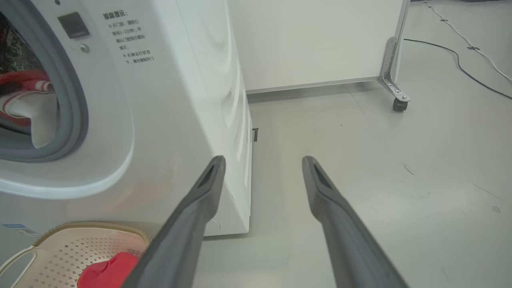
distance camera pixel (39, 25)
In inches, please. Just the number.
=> 7.3
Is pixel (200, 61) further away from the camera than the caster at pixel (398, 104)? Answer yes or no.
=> No
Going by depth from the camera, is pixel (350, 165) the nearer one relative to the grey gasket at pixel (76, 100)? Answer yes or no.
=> No
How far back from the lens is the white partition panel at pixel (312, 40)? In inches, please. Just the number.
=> 28.9
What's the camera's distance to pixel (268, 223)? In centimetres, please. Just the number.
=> 51.5
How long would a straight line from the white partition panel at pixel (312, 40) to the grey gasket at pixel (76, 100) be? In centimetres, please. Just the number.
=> 76.2
